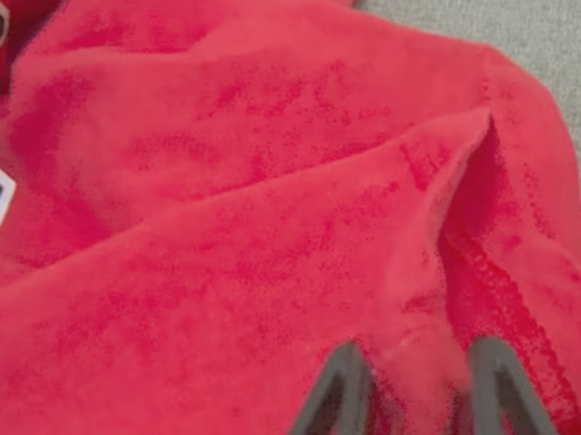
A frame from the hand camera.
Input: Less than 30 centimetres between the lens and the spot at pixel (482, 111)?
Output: Yes
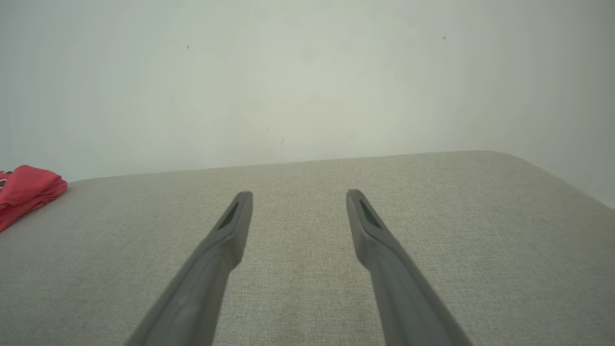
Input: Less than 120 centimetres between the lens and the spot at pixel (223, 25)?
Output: Yes
